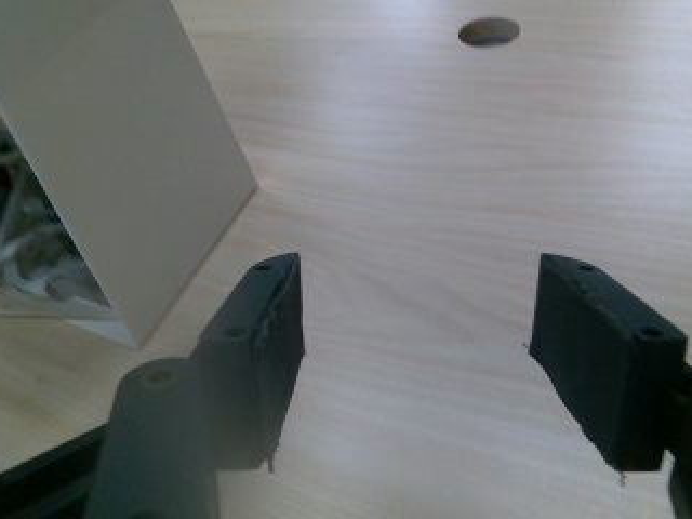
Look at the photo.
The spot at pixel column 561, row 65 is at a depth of 33.1 centimetres.
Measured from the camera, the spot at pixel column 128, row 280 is 23.8 centimetres away.
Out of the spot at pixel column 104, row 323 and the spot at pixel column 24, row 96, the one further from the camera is the spot at pixel column 104, row 323.
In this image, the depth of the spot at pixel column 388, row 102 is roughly 34.5 centimetres.
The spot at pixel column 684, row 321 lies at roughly 20.3 centimetres from the camera.
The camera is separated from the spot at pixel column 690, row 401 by 6.3 centimetres.
